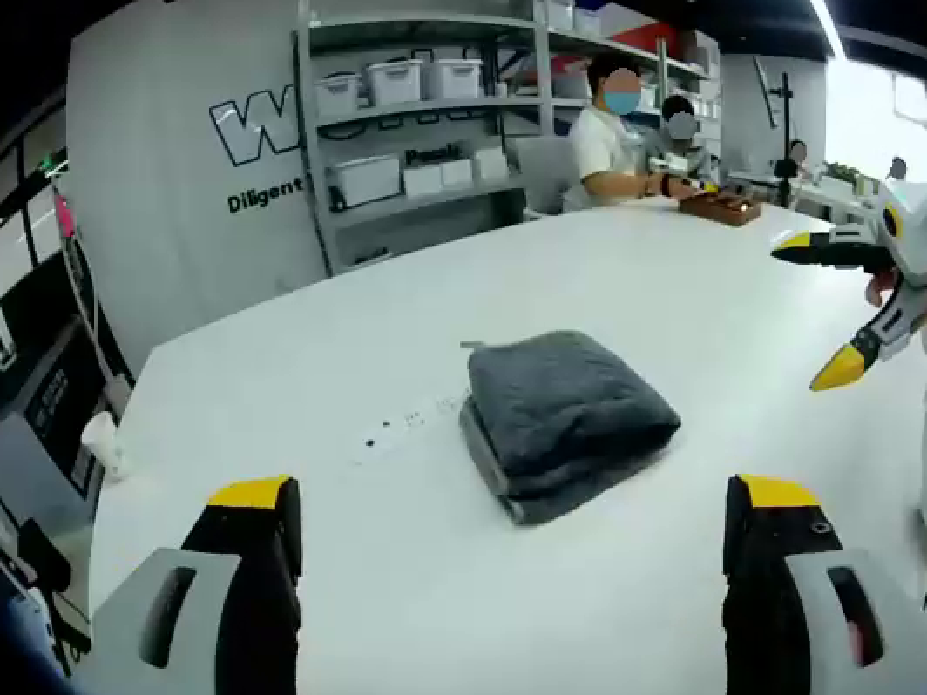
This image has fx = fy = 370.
Q: Which is more close to camera, the dark grey towel or the white table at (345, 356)?
a. the white table
b. the dark grey towel
A: b
Q: Quick check: width of the dark grey towel?
a. 4.8 in
b. 7.2 in
A: b
